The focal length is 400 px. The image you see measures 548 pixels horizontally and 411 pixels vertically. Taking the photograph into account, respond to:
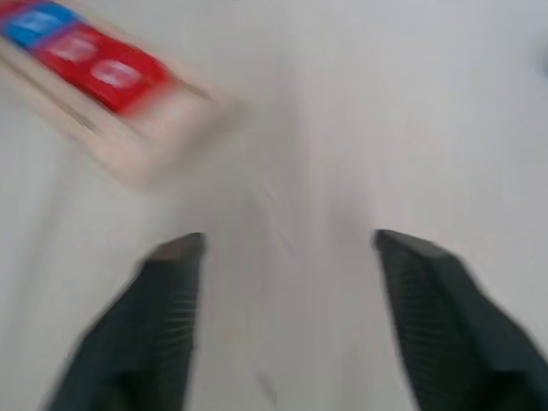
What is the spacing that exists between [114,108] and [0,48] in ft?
0.270

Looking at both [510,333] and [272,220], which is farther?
[272,220]

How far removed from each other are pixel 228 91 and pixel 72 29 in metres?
0.094

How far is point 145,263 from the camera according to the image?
3.08 inches

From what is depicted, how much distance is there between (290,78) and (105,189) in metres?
0.104

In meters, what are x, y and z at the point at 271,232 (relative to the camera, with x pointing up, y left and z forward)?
(-0.011, 0.001, 0.157)

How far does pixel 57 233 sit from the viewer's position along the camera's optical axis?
166 mm

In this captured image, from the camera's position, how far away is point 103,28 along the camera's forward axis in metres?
0.229

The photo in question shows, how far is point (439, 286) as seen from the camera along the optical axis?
7.0 centimetres

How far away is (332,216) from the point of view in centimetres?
15.8

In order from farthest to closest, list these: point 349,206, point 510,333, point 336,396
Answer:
point 349,206
point 336,396
point 510,333

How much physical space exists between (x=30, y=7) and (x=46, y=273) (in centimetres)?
15.9

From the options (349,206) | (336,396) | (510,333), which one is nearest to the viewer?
(510,333)

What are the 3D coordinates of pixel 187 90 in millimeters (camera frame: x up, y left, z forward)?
(58, 43, 199)

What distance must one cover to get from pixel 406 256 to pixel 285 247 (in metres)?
0.073

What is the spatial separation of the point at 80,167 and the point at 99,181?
1.3 cm

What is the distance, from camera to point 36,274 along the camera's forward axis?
0.514 feet

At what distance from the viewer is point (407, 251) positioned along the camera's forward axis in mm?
83

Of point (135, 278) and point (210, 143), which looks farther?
point (210, 143)

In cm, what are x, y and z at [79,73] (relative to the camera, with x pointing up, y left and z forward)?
(6.6, 9.7, 19.8)

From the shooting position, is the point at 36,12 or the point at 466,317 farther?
the point at 36,12

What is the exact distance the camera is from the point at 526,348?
6.2 cm

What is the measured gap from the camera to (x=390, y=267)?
0.095 m
